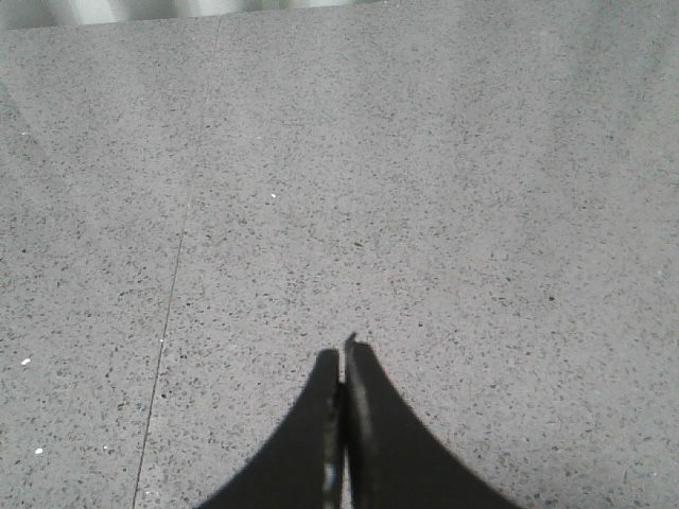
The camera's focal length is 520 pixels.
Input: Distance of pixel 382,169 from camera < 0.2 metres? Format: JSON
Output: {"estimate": false}
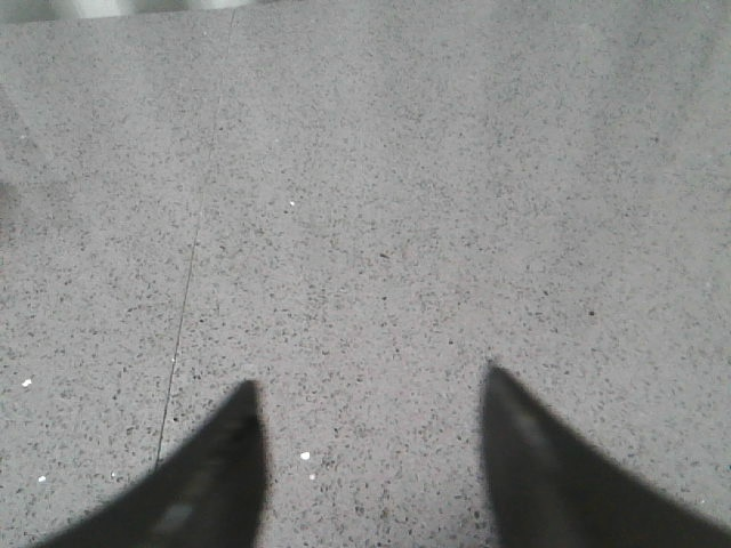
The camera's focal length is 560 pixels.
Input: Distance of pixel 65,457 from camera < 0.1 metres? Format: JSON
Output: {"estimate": false}
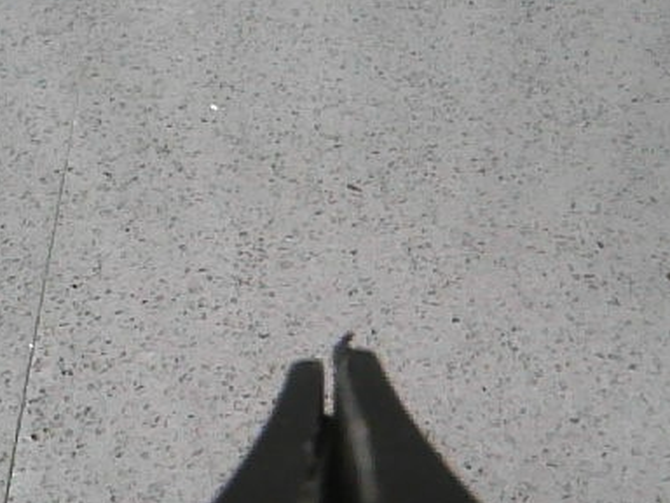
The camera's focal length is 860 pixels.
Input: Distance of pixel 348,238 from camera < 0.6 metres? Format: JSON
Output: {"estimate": true}
